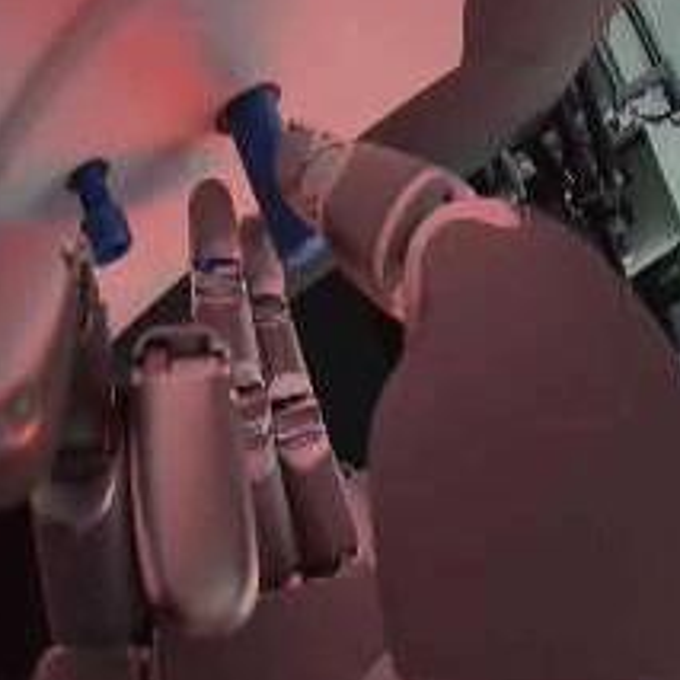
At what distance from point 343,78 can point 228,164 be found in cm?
5.2

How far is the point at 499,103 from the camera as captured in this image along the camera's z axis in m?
0.33

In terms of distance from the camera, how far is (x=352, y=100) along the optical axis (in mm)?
176

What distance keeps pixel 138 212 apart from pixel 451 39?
0.15 m

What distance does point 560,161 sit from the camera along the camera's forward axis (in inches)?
20.92

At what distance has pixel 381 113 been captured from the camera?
0.689 ft

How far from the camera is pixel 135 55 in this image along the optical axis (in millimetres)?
84

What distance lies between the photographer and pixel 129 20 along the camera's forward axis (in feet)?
0.24

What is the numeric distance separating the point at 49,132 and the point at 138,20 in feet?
0.10

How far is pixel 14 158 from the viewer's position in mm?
83

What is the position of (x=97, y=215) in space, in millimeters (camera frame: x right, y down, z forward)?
(-64, -26, 102)

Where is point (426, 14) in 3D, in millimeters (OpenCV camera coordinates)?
(31, -99, 143)

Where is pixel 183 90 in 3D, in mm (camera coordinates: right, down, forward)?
(-43, -53, 104)

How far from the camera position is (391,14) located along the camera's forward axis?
5.20 inches

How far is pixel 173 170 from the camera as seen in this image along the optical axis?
13.7 centimetres

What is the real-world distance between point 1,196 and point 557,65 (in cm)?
37.8

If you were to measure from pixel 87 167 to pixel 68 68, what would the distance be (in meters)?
0.03

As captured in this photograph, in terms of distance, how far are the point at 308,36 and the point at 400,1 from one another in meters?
0.04
